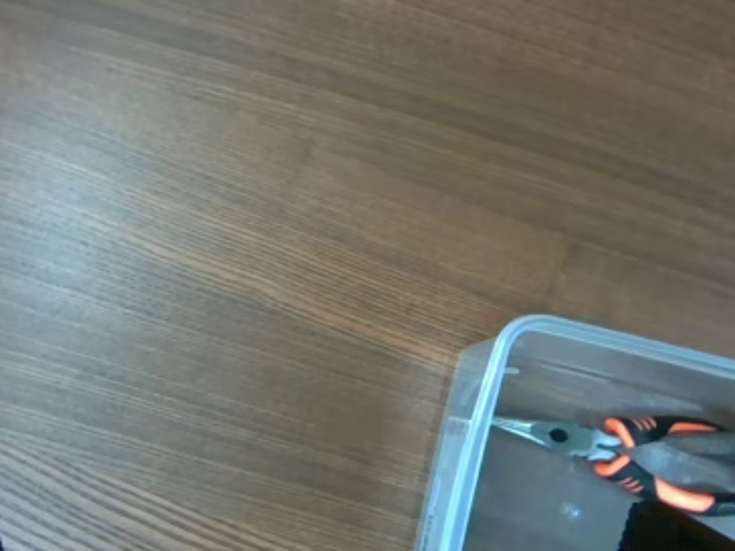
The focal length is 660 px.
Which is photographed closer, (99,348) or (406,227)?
(99,348)

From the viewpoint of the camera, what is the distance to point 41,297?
1.159ft

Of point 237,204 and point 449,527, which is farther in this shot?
point 237,204

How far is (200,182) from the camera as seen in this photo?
375 mm

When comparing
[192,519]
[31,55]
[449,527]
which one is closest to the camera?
[449,527]

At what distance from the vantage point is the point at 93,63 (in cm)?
37.6

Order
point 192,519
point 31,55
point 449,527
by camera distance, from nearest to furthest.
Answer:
point 449,527, point 192,519, point 31,55

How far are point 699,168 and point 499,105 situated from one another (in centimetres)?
13.0

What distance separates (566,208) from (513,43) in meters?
0.107

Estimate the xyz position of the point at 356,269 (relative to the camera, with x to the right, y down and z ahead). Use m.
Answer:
(-0.007, -0.003, 0.381)

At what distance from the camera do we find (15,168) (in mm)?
361

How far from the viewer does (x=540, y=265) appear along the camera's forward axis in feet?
1.303

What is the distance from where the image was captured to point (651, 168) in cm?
41.5

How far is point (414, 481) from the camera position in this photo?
369 millimetres

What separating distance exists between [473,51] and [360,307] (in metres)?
0.172

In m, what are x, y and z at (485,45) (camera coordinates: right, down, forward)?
(0.071, -0.140, 0.412)

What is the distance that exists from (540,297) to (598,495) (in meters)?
0.119

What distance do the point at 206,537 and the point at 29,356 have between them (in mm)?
141

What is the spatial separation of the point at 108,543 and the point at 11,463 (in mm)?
69

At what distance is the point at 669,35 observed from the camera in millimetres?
430

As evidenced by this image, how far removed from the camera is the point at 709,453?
38.4 cm

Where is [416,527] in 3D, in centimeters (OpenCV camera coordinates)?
(2.7, 14.2, 36.6)

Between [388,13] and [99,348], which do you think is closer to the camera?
[99,348]
